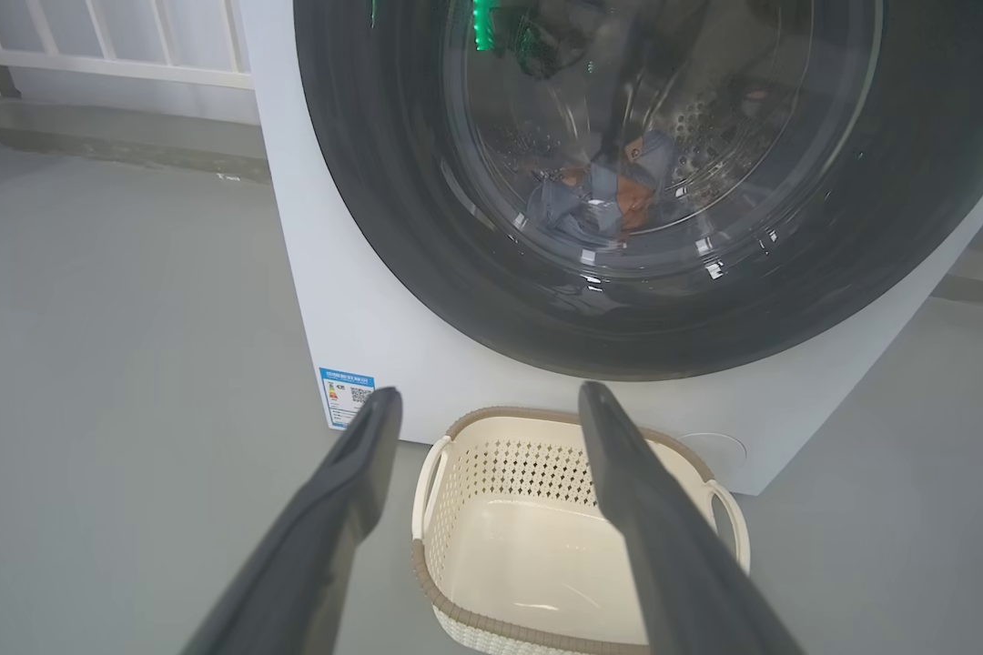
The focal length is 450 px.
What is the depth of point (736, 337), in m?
0.376
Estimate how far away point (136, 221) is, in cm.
94.8
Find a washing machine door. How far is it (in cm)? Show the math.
Position in the image: (377, 181)
Opposite edges: (339, 190), (981, 190)
Apparent size = 981 - 339 = 642 px
Actual size ~ 44.7 cm
Distance = focal length * actual size / apparent size = 450 * 44.7 / 642 = 31.3 cm
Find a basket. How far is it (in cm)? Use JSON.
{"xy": [512, 456], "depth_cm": 52.7}
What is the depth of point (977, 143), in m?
0.267
